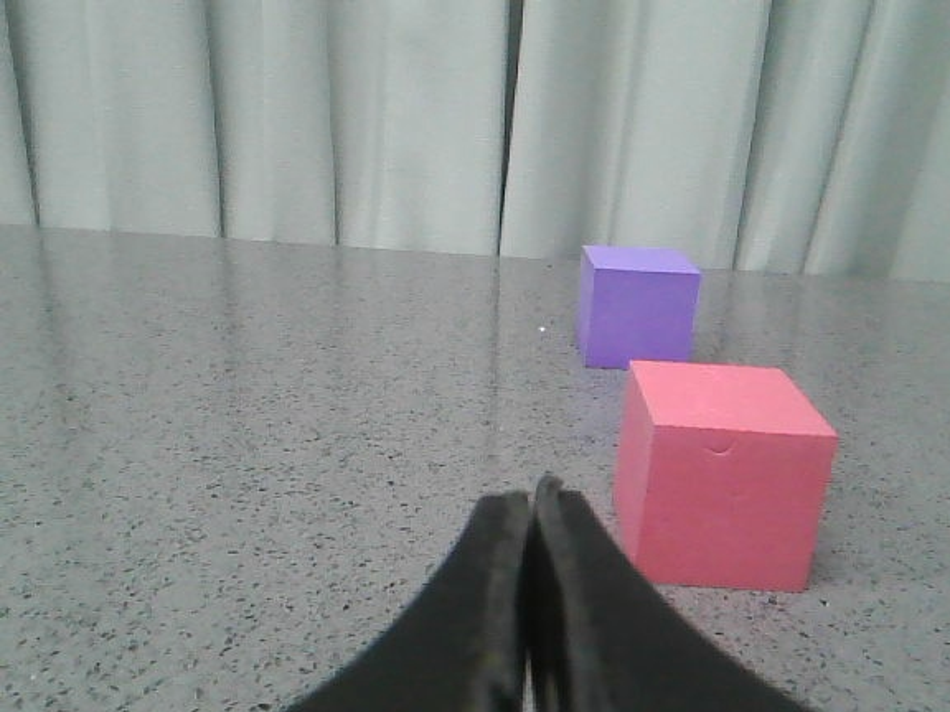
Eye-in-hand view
Operator: How far is the purple cube seen at (639,292) laterally from where the fingertips are? Answer in a sentence.
Robot: The lateral move that lines the hand up with the purple cube seen at (639,292) is 6.8cm to the right.
Operator: How far is the pink-red cube seen at (723,462) laterally from where the fingertips are? Answer in a sentence.
Robot: The lateral move that lines the hand up with the pink-red cube seen at (723,462) is 6.6cm to the right.
Operator: How much does the wrist need to advance for the fingertips to be even with the pink-red cube seen at (723,462)? Answer in a sentence.
Robot: Depth-wise, along the approach, the pink-red cube seen at (723,462) lies in front of the fingers by 13.9cm.
Operator: how far is the purple cube seen at (639,292) in front of gripper along the direction its pointing
Answer in a sentence.
Robot: The forward distance from the fingertips along the approach axis to the purple cube seen at (639,292) is 34.7cm.
